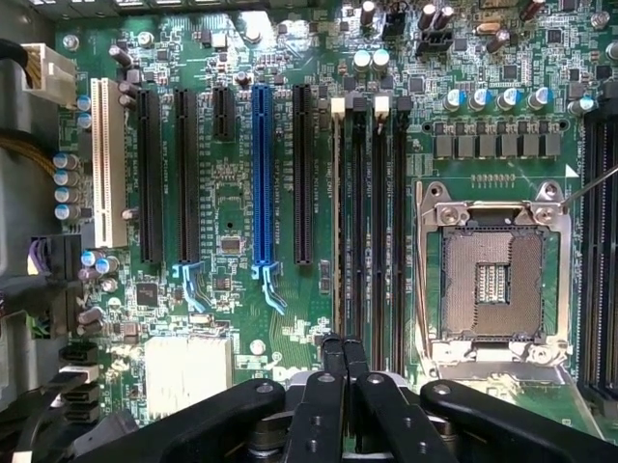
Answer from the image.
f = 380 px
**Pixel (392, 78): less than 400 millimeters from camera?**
Yes.

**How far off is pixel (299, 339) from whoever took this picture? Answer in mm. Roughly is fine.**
201

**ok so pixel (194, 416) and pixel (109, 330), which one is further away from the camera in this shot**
pixel (109, 330)

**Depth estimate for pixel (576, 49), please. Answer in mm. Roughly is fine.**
184

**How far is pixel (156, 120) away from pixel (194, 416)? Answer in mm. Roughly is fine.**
160

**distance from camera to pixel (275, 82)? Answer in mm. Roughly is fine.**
195

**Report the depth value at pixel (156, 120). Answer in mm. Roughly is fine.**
198

